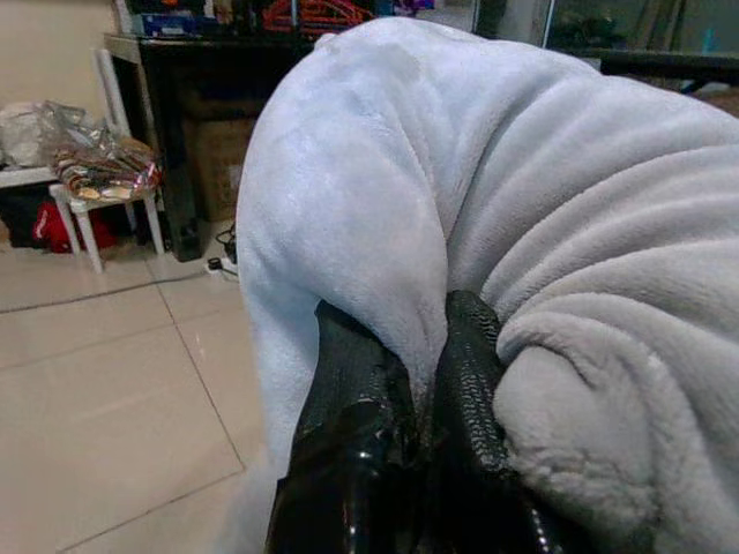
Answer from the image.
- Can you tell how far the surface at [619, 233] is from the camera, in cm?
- 8.6cm
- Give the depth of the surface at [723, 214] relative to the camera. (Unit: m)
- 0.075m
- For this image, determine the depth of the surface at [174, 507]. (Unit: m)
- 0.892m
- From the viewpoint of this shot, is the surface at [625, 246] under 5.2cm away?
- No
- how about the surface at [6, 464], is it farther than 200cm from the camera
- No
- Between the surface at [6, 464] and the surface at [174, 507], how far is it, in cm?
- 35.9cm
